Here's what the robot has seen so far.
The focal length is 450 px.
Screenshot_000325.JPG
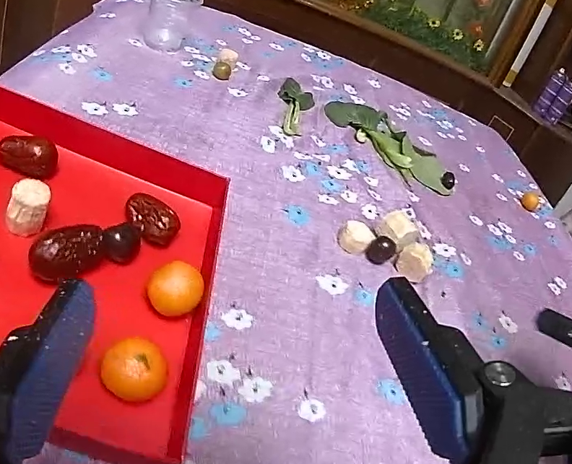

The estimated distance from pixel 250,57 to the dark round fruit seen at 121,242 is 49.3 cm.
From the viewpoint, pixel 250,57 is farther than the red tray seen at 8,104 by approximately 36.9 cm.
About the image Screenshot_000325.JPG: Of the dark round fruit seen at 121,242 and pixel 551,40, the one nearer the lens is the dark round fruit seen at 121,242.
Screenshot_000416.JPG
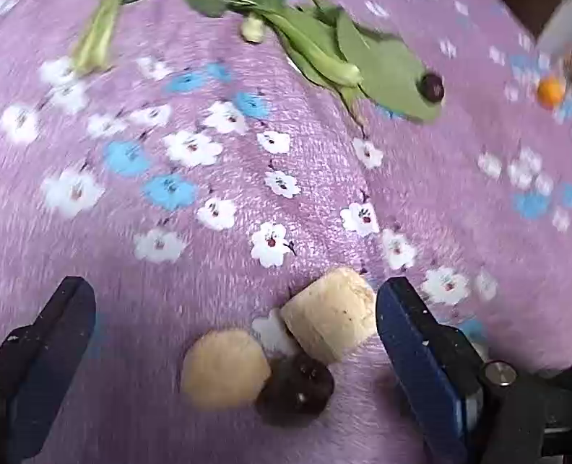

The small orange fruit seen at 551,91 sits 40.5 cm from the camera.
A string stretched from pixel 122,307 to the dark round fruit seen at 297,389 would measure 7.3 cm.
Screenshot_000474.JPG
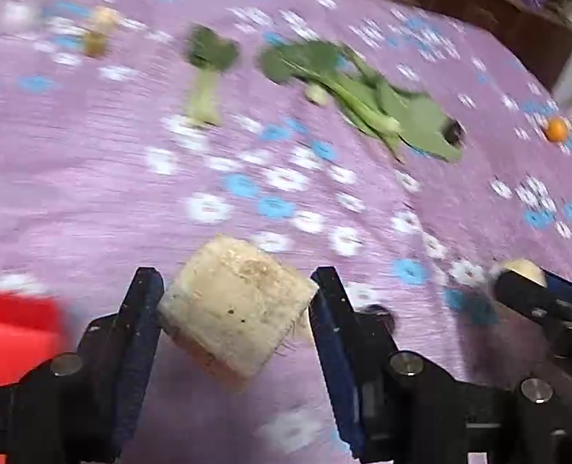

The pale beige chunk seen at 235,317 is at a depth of 10.1 cm.
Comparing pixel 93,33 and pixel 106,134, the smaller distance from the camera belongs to pixel 106,134.
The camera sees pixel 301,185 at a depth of 31.1 cm.
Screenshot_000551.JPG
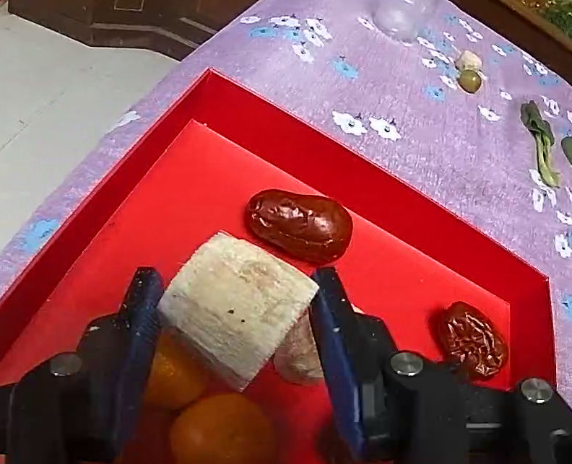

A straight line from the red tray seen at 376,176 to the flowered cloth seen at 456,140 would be 17.6 cm long.
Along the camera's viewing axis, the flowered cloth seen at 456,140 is 35.7 cm out.
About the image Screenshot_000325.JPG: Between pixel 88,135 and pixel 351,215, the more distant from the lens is pixel 351,215.
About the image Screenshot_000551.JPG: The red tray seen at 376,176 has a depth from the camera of 22.1 cm.
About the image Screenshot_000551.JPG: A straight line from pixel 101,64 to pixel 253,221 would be 140.4 cm long.
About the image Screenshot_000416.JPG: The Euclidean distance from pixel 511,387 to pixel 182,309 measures 12.8 cm.
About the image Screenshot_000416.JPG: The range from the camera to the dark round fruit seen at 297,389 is 14.8 cm.
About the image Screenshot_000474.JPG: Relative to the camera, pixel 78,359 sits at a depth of 7.7 cm.
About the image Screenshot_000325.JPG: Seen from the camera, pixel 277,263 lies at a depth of 36.0 cm.
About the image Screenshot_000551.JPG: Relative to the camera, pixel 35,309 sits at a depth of 13.8 cm.
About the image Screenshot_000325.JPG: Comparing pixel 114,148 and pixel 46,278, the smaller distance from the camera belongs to pixel 46,278.
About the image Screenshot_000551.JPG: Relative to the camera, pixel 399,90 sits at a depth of 37.3 cm.
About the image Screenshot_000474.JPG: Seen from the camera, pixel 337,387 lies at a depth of 9.1 cm.
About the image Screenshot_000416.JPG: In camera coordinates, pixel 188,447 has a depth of 14.5 cm.
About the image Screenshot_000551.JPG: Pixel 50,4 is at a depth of 126.0 cm.
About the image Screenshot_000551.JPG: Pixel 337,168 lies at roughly 22.4 cm from the camera.
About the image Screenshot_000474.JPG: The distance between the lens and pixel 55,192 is 24.9 cm.
